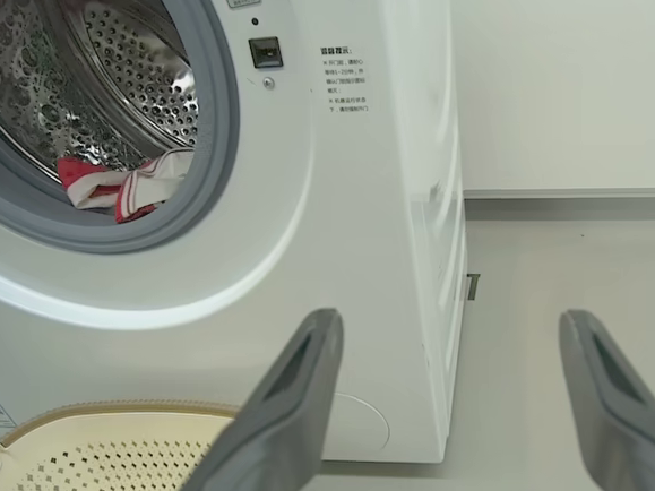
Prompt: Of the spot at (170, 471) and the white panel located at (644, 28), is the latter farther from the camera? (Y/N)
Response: Y.

